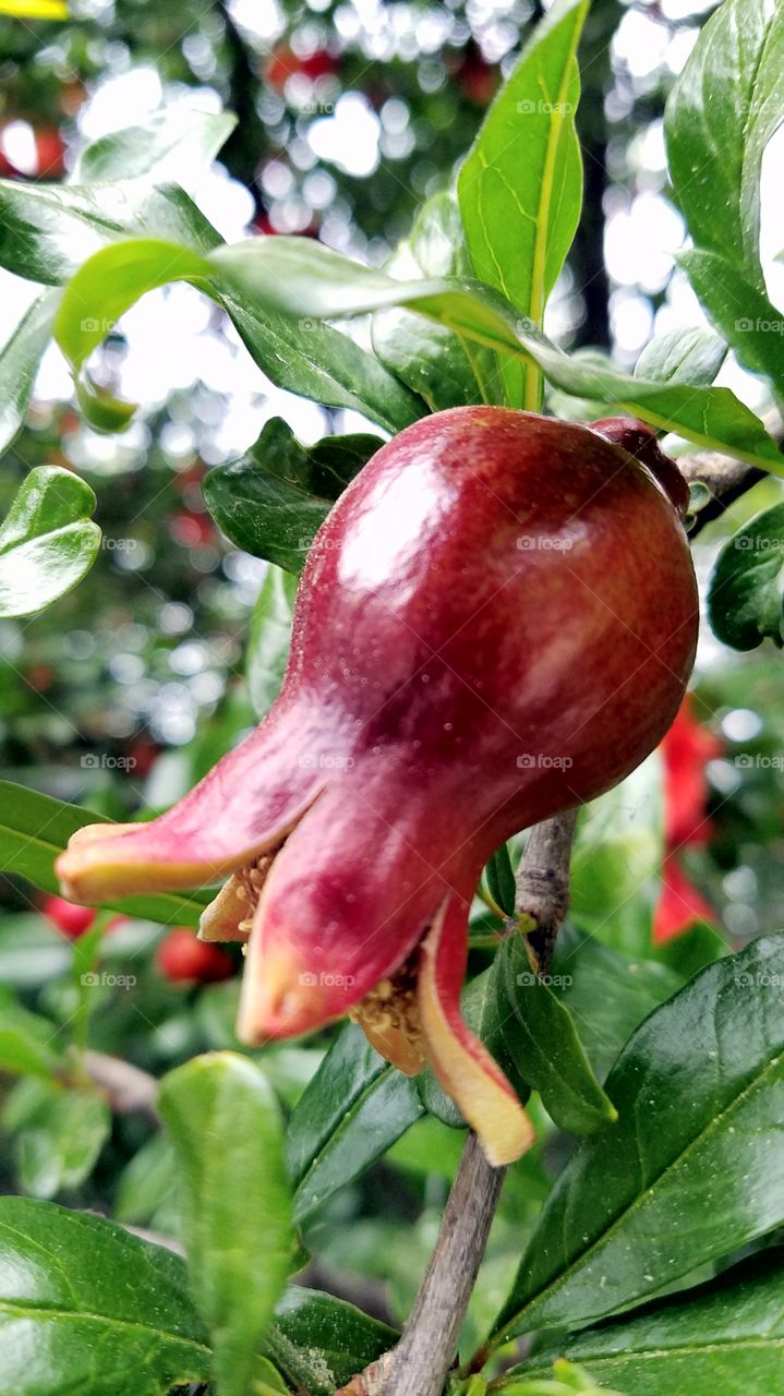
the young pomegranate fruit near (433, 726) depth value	13 cm
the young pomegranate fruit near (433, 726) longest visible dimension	5 cm
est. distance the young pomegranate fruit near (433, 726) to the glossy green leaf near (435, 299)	3 cm
